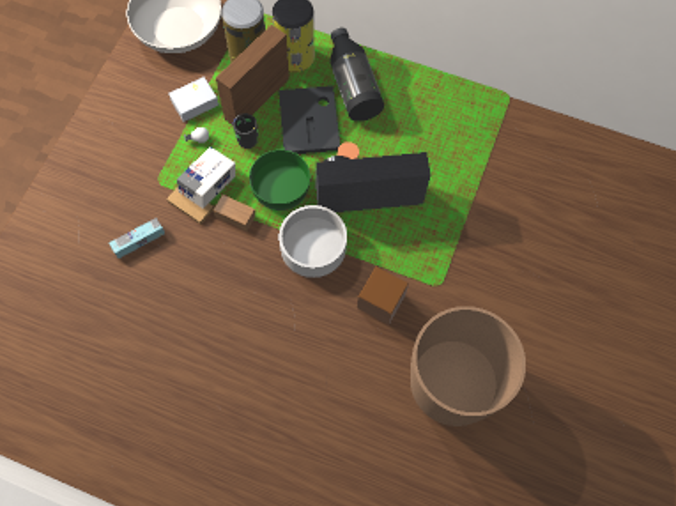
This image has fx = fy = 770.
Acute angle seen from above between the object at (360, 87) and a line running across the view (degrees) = 74
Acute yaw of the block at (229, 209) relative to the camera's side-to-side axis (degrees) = 26
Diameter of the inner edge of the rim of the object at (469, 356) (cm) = 13.6
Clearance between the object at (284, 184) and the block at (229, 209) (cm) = 1.7
